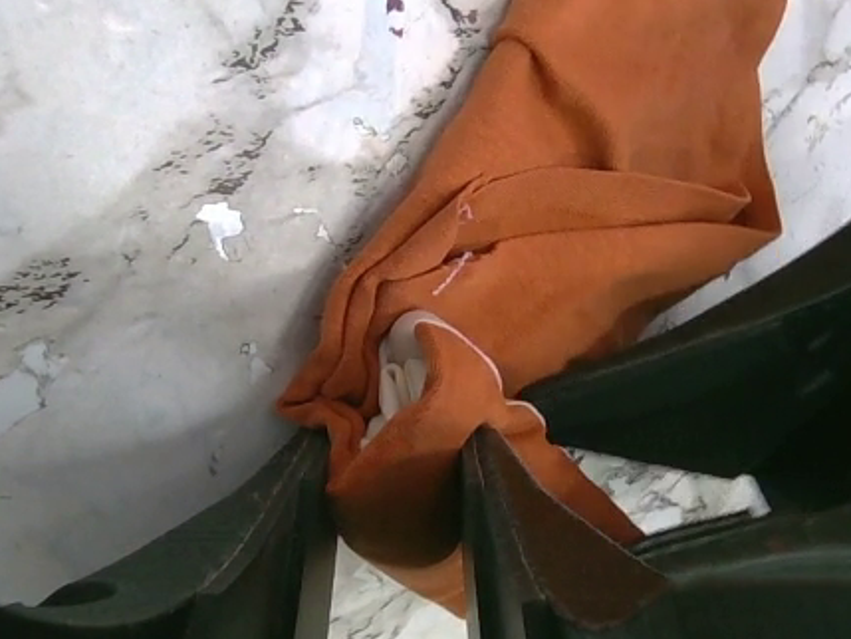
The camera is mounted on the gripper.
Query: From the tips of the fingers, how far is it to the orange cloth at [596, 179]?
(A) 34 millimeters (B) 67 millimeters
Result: B
